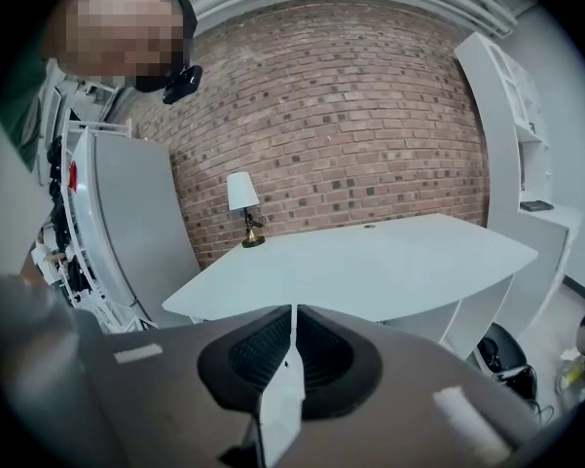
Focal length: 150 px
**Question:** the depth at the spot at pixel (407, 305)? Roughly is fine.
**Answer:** About 9 in.

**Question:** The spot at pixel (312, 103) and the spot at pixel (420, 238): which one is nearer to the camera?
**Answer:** The spot at pixel (420, 238).

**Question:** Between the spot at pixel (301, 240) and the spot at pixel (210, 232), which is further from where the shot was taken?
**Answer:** The spot at pixel (210, 232).

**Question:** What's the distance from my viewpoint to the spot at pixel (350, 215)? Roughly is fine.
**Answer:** About 30 in.

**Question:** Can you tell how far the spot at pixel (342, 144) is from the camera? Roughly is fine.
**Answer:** About 26 in.

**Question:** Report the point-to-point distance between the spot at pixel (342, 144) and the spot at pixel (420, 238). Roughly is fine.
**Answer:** About 23 in.

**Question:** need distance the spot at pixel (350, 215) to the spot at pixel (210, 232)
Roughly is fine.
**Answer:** About 35 in.

